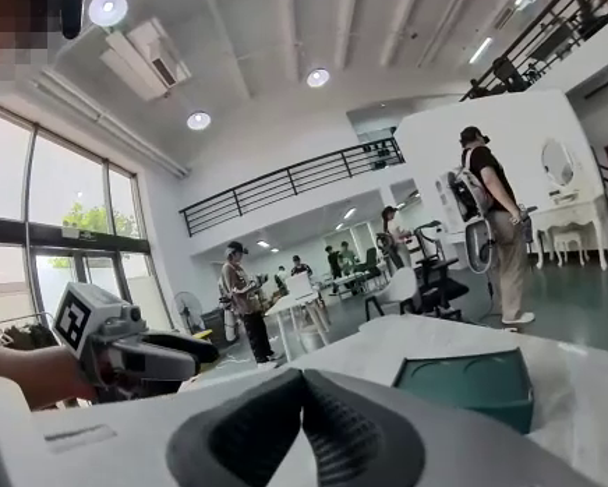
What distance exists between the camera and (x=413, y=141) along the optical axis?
460.4cm

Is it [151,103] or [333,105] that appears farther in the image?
[333,105]

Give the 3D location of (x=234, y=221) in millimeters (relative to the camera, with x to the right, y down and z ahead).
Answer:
(-1802, -600, 5357)

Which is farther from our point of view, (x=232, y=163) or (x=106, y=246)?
(x=232, y=163)

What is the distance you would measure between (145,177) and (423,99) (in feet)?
28.247

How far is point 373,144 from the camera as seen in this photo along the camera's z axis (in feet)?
19.100

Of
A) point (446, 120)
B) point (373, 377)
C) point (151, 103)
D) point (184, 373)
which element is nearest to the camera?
point (184, 373)

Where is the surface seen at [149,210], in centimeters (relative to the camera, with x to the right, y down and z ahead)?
(-343.0, -80.8, 408.5)

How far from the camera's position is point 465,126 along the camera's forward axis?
3.027 meters

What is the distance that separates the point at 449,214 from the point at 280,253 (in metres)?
4.921

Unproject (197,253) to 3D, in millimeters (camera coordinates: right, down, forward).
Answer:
(-2873, 229, 5298)

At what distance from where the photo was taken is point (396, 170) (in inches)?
210.49

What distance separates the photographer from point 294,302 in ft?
7.792

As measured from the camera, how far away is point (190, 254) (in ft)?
17.085

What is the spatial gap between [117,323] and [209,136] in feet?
22.203

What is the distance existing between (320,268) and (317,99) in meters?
5.214

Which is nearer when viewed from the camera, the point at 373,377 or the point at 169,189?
the point at 373,377

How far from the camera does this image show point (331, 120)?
18.485 ft

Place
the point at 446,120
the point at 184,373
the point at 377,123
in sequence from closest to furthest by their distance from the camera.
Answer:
the point at 184,373, the point at 446,120, the point at 377,123

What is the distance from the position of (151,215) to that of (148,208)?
0.635 feet

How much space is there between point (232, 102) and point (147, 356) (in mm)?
6885

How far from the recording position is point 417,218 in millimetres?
7253

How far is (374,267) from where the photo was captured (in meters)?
4.410
